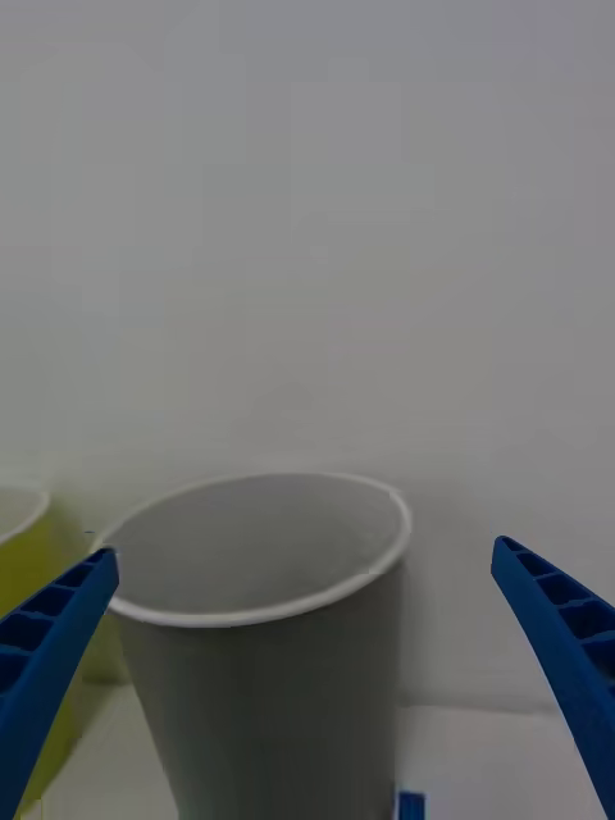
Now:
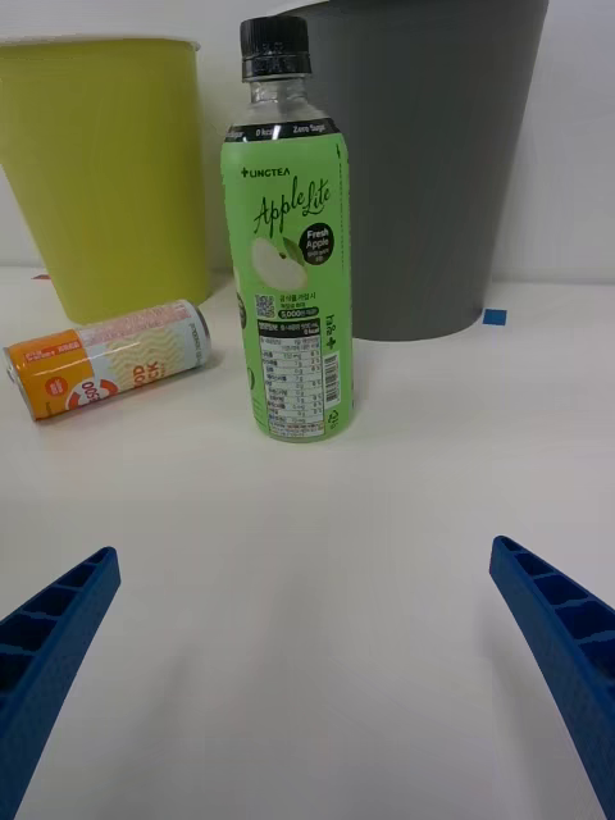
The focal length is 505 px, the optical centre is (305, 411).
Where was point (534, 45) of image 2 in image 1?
[390, 575]
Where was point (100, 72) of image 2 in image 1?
out of view
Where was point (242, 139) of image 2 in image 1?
out of view
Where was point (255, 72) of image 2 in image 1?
out of view
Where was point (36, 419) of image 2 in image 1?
out of view
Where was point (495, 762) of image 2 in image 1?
out of view
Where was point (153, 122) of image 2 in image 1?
out of view
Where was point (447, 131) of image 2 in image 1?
[302, 704]
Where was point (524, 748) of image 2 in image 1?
out of view
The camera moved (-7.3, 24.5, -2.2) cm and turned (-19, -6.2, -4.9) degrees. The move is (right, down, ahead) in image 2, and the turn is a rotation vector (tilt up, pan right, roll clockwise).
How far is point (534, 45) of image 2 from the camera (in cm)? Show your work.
Same point in image 1: (390, 575)
Lens distortion: small
Corrected for the turn = (390, 575) rotated by (19, 6.2, 4.9) degrees = (435, 412)
Parallax in y = 412 - 45 = 367 px
Pixels from centre = 412 - 411 = 1 px
Depth = (focal length · move down - pixels from centre · move ahead) / parallax = (505 · 24.5 - 1 · (-2.2)) / 367 = (12372.5 - (-2.2)) / 367 = 12374.7 / 367 = 33.7 cm
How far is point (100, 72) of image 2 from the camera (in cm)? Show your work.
Same point in image 1: out of view, so can't triangulate
Estimated depth ≈ 37.7 cm
